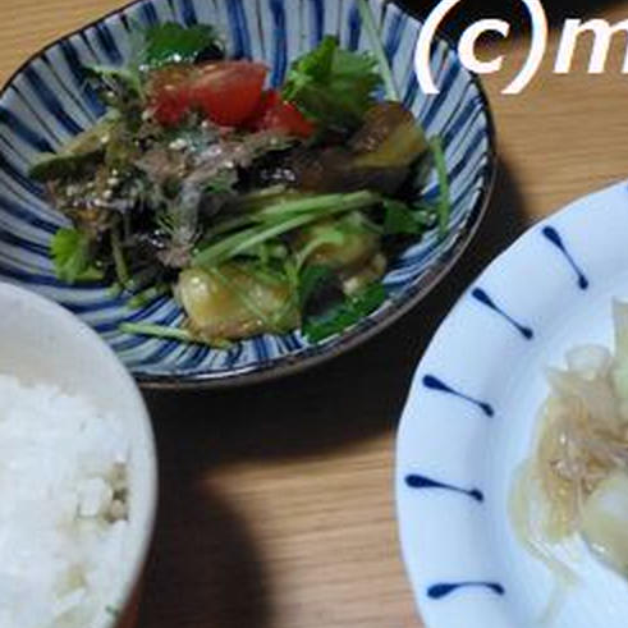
* **the cherry tomato slice at [207, 91] distance from viewpoint (centimeters):** 61.7
* **measured depth of the mitsuba leaf at [333, 85] (centimeters):** 60.7
* **estimated depth of the spot at [306, 218] (centimeters):** 59.5
* **the spot at [165, 105] distance from viewpoint (centimeters):** 61.7
* **depth to the spot at [594, 440] (centimeters):** 55.4
* **the spot at [10, 310] distance to camera (centimeters):** 54.2
